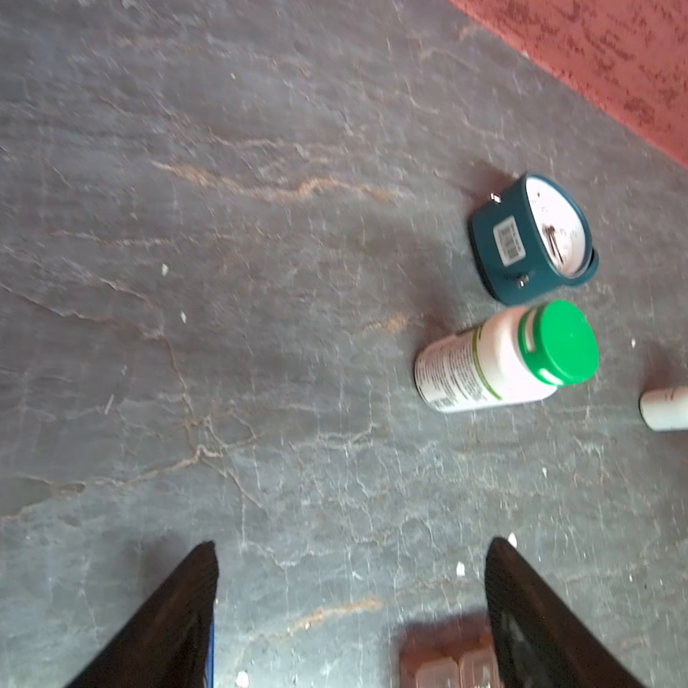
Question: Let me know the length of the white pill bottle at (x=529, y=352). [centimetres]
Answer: It measures roughly 10.8 centimetres.

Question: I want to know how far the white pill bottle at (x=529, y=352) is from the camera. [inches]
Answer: Somewhere near 7.7 inches.

